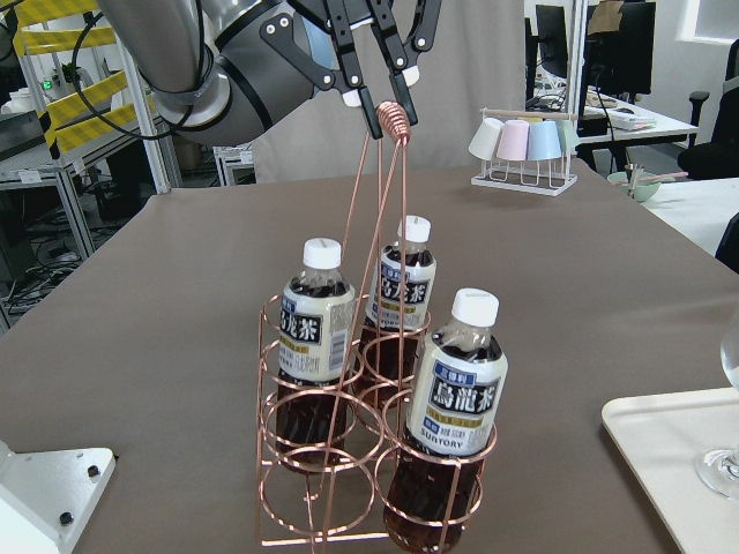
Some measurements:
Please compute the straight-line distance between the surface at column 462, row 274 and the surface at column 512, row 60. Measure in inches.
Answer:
52.4 inches
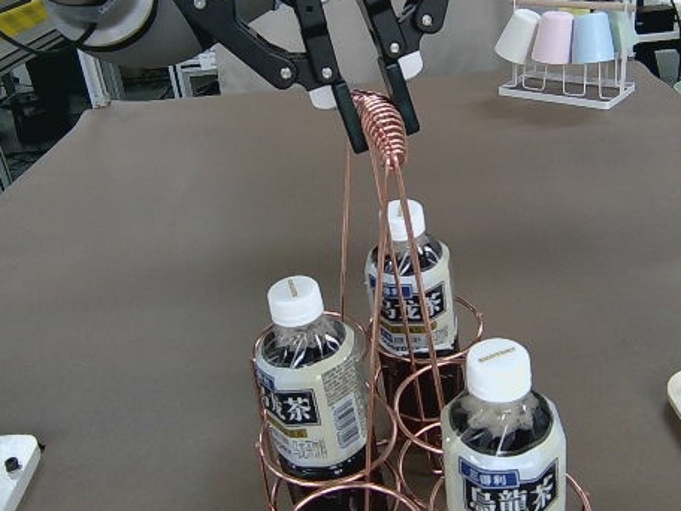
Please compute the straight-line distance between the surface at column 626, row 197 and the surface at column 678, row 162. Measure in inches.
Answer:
5.9 inches
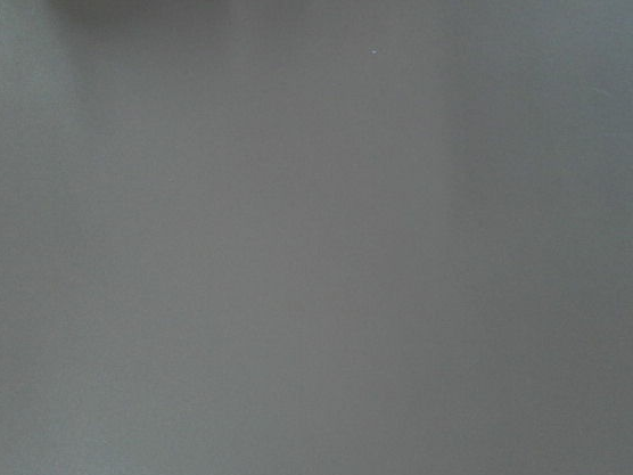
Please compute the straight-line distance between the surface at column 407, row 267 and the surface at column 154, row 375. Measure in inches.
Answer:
7.0 inches
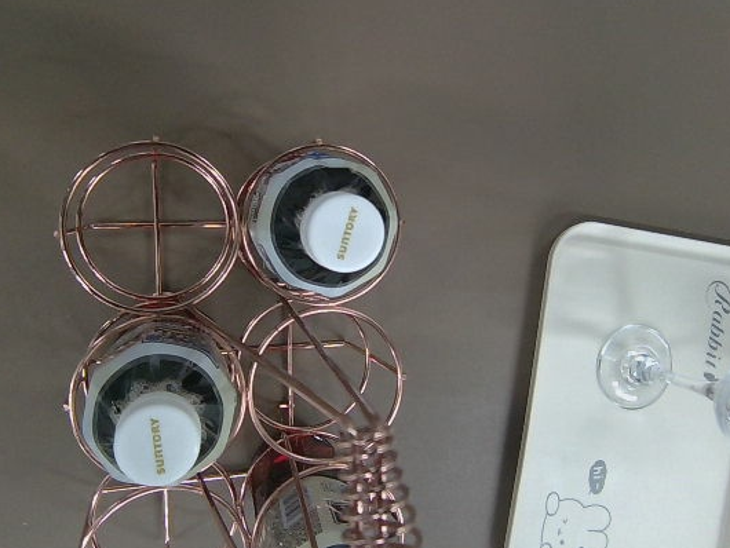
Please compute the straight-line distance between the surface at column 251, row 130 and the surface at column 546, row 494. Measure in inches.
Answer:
14.2 inches
